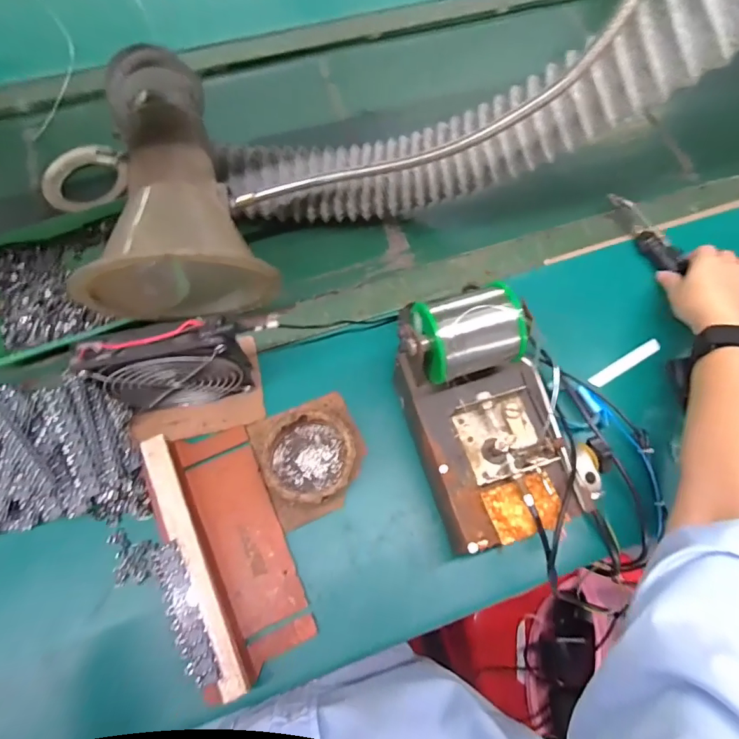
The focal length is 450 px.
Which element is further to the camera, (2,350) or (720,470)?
(2,350)

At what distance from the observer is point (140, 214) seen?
39.2cm

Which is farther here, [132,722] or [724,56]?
[132,722]

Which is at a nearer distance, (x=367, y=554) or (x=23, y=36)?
(x=367, y=554)

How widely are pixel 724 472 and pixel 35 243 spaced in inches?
27.71

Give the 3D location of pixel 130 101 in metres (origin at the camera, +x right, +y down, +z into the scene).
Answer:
(-0.225, -0.252, 0.425)

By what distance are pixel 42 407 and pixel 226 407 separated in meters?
0.17

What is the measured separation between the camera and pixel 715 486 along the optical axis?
328 mm

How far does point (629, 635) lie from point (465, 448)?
162 millimetres

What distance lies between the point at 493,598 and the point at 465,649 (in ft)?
0.95

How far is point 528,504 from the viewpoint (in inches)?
13.87

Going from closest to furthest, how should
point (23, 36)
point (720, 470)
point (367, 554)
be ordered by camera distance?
point (720, 470) < point (367, 554) < point (23, 36)

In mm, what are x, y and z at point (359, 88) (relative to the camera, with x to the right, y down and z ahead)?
(-14, -411, 661)

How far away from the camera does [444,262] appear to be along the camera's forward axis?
0.54m

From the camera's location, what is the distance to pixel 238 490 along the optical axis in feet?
1.41

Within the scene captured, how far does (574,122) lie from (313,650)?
1.700 ft

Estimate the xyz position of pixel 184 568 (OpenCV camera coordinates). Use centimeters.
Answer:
(-15.0, 16.2, 36.7)

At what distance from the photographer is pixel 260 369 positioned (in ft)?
1.60

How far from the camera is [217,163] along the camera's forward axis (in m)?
0.48

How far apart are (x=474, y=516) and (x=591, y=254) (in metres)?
0.36

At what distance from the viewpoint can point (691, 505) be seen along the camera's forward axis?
0.34 metres

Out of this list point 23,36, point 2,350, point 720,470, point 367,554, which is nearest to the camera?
point 720,470

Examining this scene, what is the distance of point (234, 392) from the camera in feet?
1.47
